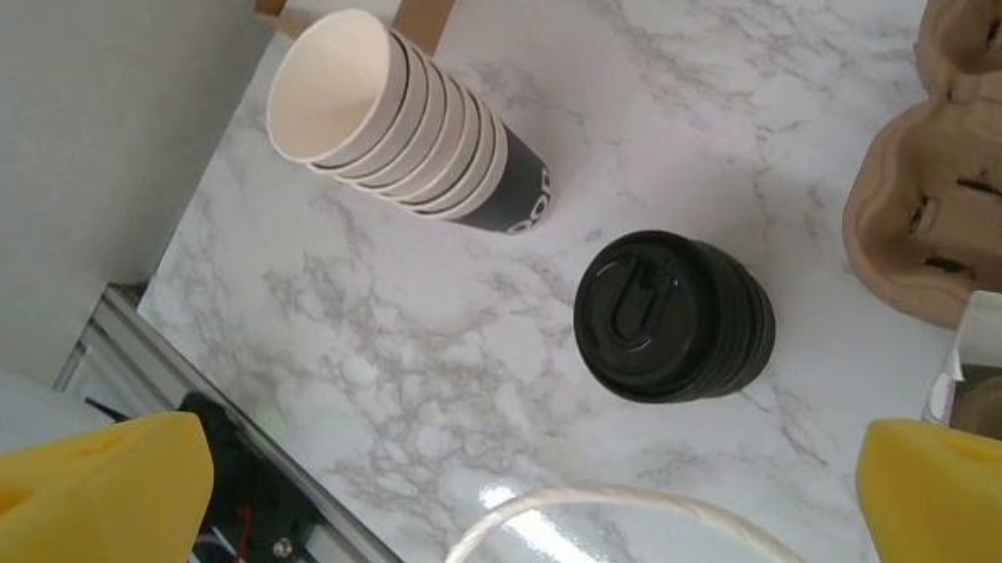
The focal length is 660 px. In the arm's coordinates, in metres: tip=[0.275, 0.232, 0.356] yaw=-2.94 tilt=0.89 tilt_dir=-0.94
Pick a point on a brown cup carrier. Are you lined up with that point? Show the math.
Brown cup carrier: pixel (957, 204)
Going straight down, the gripper lands at: (804, 440)
Error right in the picture ≈ 0.094 m
Error up in the picture ≈ 0.117 m
Picture right, in the arm's axes = (cos(yaw), sin(yaw)) = (cos(-2.94), sin(-2.94)) = (-0.980, -0.200)
Picture up, in the arm's axes = (-sin(yaw), cos(yaw)) = (0.200, -0.980)
Move = error right × picture right + error up × picture up = 0.094 × (-0.980, -0.200) + 0.117 × (0.200, -0.980) = (-0.069, -0.133) m
Target = tip + move = (0.275, 0.232) + (-0.069, -0.133) = (0.206, 0.099) m
Length of the move = √((-0.069)² + (-0.133)²) = 0.150 m
Lined up (within 0.02 m)? 0.150 ≥ 0.02, so no
